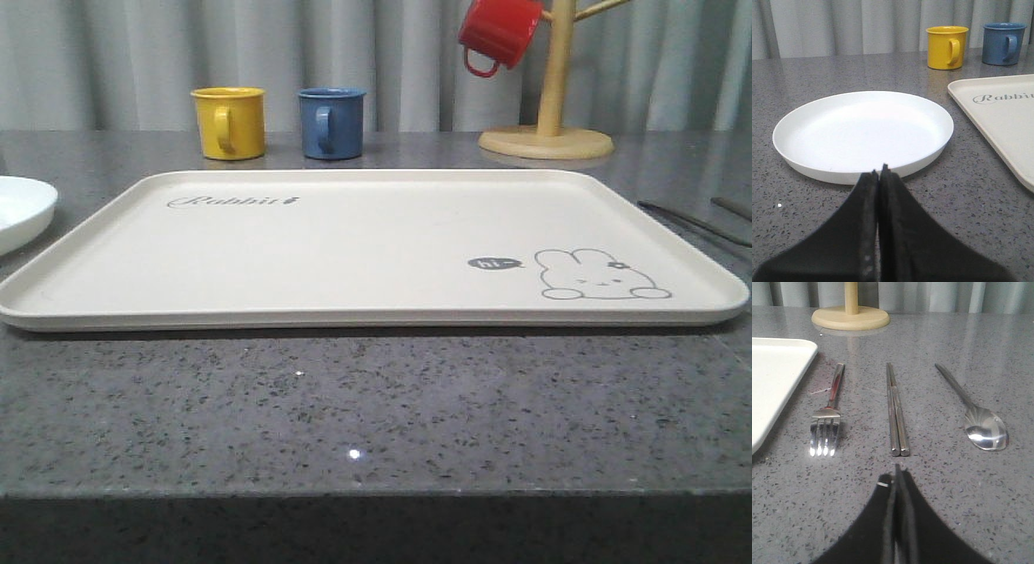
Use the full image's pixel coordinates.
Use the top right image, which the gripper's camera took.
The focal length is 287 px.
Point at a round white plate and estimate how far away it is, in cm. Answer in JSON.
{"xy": [862, 135], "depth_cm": 32.3}
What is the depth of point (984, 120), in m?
0.34
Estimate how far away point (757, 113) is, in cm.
40.1
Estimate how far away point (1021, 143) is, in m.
0.29
